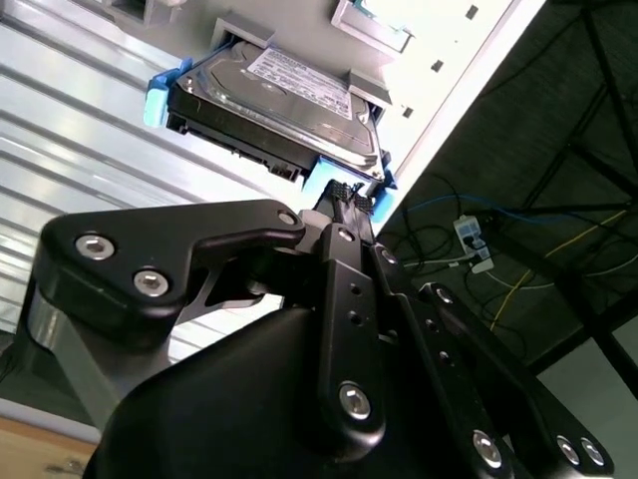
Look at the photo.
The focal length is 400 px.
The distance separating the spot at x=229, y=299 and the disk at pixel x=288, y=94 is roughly 133 millimetres.
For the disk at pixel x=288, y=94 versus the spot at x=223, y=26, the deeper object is the spot at x=223, y=26.
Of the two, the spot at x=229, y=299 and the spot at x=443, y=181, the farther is the spot at x=443, y=181.
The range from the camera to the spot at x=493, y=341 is 108 millimetres.
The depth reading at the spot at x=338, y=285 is 92 millimetres.
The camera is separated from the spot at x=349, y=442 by 59 millimetres.
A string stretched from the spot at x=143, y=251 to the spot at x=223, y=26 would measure 218 millimetres.
